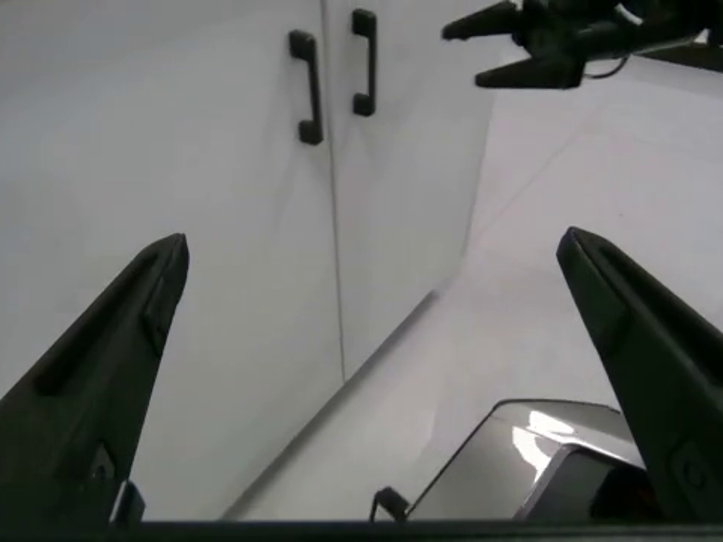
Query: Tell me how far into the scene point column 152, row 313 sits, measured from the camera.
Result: ~10.4 centimetres
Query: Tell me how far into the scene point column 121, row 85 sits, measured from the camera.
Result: ~30.4 centimetres
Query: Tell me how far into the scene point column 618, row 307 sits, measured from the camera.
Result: ~10.8 centimetres
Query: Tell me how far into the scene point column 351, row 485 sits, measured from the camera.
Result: ~78.7 centimetres
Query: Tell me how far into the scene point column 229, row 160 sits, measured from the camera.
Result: ~40.7 centimetres
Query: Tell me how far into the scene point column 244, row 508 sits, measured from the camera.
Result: ~75.6 centimetres
